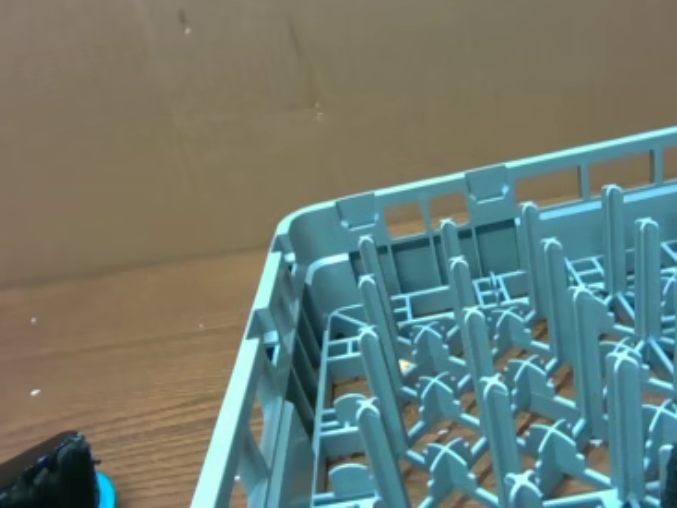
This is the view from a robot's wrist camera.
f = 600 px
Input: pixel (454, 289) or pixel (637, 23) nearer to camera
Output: Pixel (454, 289).
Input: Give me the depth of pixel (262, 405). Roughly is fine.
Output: 291 mm.
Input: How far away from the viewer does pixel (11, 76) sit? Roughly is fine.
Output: 631 mm.
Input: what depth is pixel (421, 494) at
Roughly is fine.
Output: 302 mm.
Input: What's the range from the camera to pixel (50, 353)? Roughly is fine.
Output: 574 mm.
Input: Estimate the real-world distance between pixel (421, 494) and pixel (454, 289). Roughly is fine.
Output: 125 mm.
